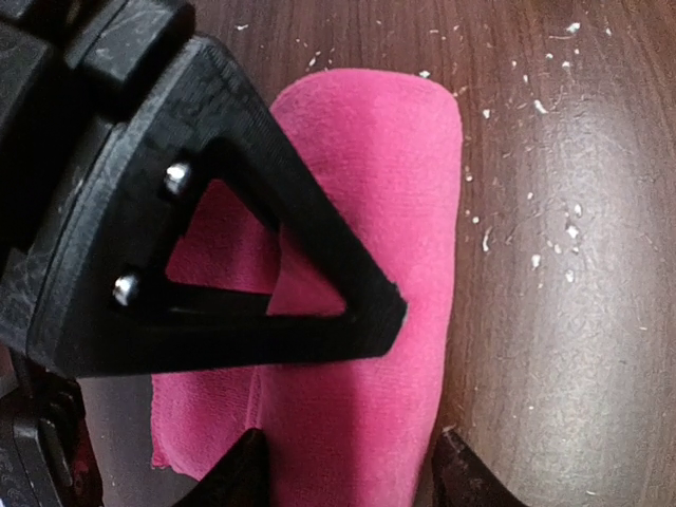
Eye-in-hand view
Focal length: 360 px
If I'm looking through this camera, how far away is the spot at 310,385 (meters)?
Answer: It's roughly 0.091 m from the lens.
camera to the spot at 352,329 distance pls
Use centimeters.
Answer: Roughly 8.3 cm.
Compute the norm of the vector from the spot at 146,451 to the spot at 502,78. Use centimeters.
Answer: Roughly 24.4 cm.
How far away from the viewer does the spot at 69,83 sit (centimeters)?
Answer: Close to 3.7 cm.
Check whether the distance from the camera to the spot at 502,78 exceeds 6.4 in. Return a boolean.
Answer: False
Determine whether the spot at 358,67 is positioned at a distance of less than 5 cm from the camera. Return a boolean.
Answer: False
